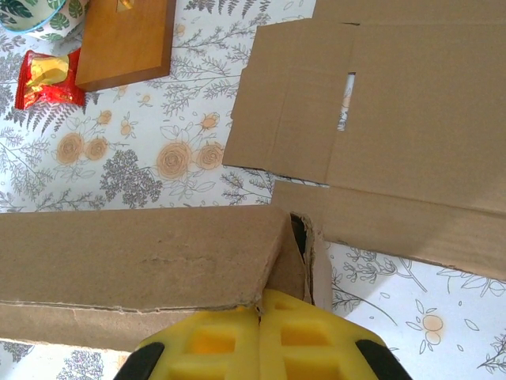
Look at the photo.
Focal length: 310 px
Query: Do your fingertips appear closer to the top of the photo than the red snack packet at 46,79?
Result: No.
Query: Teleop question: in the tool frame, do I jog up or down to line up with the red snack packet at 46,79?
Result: Go up.
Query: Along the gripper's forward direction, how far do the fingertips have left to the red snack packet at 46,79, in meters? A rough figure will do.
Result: 0.33 meters from the fingertips.
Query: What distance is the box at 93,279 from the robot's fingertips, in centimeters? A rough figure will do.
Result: 5 centimeters from the fingertips.
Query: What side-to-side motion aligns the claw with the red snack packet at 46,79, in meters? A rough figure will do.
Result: 0.26 meters to the left, approximately.
